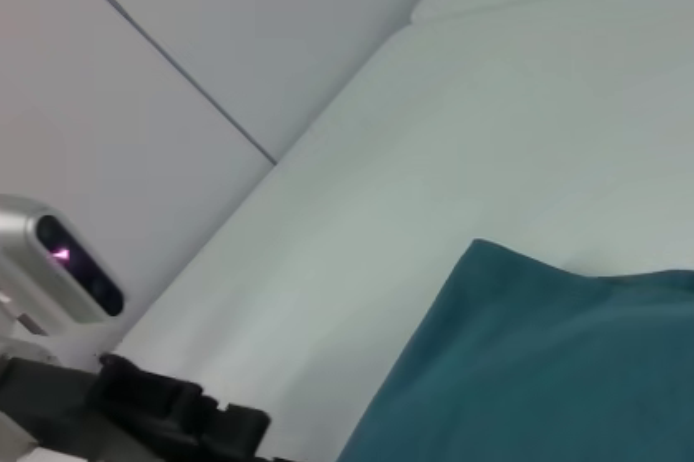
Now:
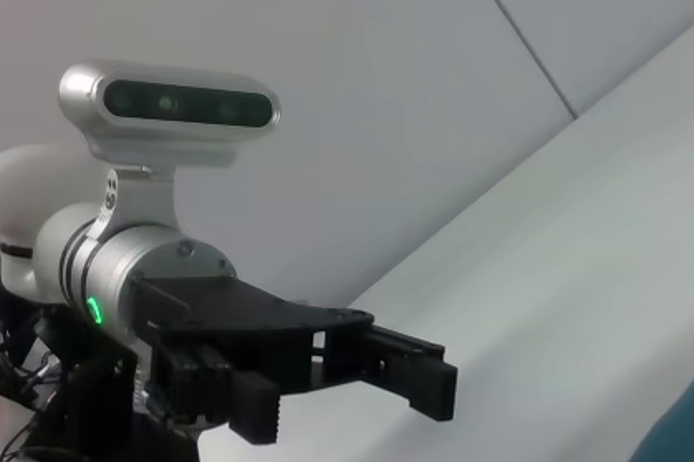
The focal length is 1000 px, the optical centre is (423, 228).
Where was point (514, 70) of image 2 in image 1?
[207, 129]
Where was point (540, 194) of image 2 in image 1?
[246, 248]
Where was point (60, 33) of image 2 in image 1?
out of view
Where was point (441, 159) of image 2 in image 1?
[151, 224]
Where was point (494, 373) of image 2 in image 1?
hidden
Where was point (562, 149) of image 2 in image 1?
[263, 199]
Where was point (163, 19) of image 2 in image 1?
out of view
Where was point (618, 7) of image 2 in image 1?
[294, 57]
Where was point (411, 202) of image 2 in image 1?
[128, 270]
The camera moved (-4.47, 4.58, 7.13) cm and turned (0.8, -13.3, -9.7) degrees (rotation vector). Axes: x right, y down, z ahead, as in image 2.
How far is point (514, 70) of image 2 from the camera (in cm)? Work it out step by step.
Match in image 1: (207, 129)
Lens distortion: small
Corrected for the turn = (207, 129) rotated by (-0.8, 13.3, 9.7) degrees = (459, 130)
Disparity in y = 130 − 70 = 60 px
Pixels from centre = 130 − 228 = -98 px
Depth = (focal length × move down − pixels from centre × move ahead) ÷ disparity = (1000 × 4.58 − (-98) × 7.13) ÷ 60 = (4580 − (-698.74)) ÷ 60 = 5278.74 ÷ 60 = 88.0 cm
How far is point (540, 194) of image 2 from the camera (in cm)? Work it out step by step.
Match in image 1: (246, 248)
Lens distortion: small
Corrected for the turn = (246, 248) rotated by (-0.8, 13.3, 9.7) degrees = (477, 251)
Disparity in x = 477 − 540 = -63 px
Pixels from centre = 477 − 423 = 54 px
Depth = (focal length × move right − pixels from centre × move ahead) ÷ disparity = (1000 × (-4.47) − 54 × 7.13) ÷ (-63) = (-4470 − 385.02) ÷ (-63) = -4855.02 ÷ (-63) = 77.1 cm
